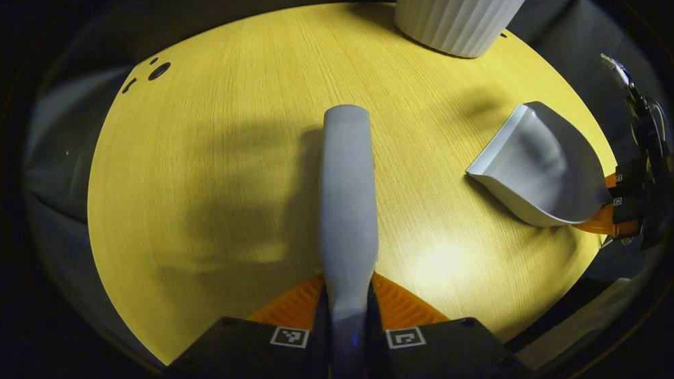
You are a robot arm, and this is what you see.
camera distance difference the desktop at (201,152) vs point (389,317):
4.0 in
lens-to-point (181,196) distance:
7.0 in
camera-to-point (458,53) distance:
9.1 in
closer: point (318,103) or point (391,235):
point (391,235)
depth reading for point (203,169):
7.2 in
